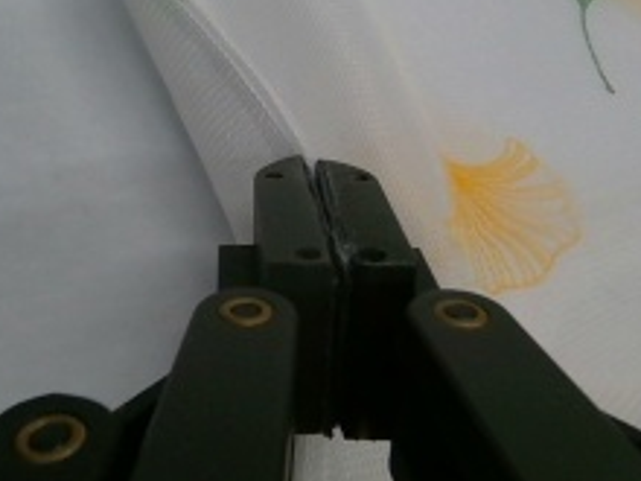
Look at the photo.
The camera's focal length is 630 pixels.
the bag at [531, 30] minus the surface at [18, 313] depth:
9 cm
the surface at [173, 74] minus the surface at [476, 307] depth:
5 cm
the surface at [269, 170] minus the surface at [272, 234] depth:
2 cm
